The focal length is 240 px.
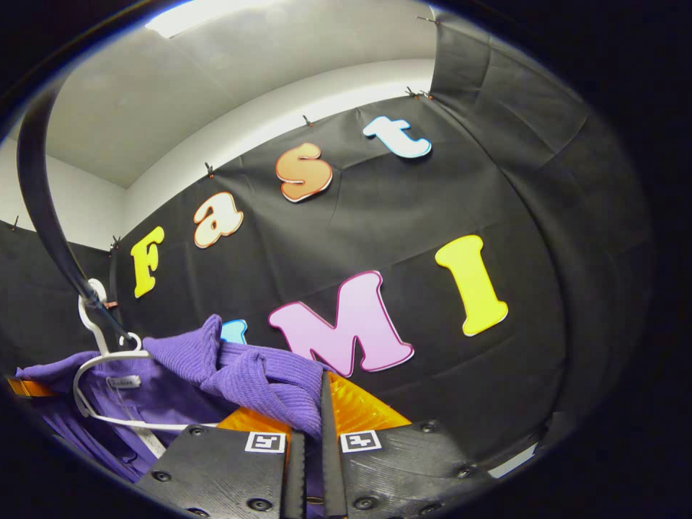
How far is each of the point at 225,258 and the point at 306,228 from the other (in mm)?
299

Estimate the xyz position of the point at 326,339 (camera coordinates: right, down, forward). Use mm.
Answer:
(-46, 230, 555)

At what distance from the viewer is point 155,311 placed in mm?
679

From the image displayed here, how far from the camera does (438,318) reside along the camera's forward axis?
525 millimetres

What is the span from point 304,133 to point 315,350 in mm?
899

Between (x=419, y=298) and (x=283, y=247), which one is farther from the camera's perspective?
(x=283, y=247)

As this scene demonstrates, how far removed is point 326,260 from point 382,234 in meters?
0.17

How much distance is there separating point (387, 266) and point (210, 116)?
2.23m

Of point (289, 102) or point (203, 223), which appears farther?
point (289, 102)

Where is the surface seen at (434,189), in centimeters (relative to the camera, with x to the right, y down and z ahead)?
(27.1, -23.6, 63.0)

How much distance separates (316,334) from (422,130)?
0.86 meters

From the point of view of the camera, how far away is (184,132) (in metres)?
1.47

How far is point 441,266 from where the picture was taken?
55.9 cm

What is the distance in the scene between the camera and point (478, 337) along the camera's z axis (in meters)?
0.49

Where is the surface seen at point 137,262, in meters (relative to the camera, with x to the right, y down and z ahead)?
(-0.973, 0.009, 0.758)

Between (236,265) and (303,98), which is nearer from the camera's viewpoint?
(236,265)

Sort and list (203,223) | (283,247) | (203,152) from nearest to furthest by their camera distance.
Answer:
(283,247)
(203,223)
(203,152)

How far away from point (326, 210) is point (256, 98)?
6.393 ft

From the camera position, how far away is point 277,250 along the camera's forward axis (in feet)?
2.16

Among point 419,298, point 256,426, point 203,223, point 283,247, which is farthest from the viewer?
point 203,223

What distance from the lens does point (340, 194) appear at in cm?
68.3

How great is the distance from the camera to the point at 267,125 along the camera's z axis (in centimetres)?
140.7

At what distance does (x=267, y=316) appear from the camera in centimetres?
60.9
